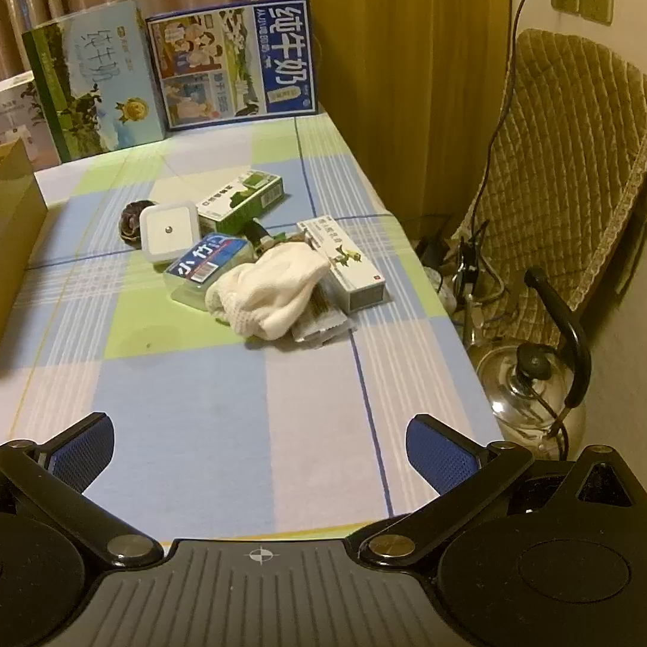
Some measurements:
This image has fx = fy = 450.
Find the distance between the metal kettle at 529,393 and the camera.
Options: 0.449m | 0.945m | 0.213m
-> 0.449m
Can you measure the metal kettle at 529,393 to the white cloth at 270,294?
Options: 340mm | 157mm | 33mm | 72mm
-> 340mm
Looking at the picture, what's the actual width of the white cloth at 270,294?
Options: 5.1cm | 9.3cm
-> 9.3cm
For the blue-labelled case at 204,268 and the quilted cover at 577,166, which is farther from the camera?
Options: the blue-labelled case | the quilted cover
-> the quilted cover
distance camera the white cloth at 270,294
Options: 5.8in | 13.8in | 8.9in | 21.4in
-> 13.8in
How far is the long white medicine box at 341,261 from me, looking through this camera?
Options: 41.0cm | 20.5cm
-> 41.0cm
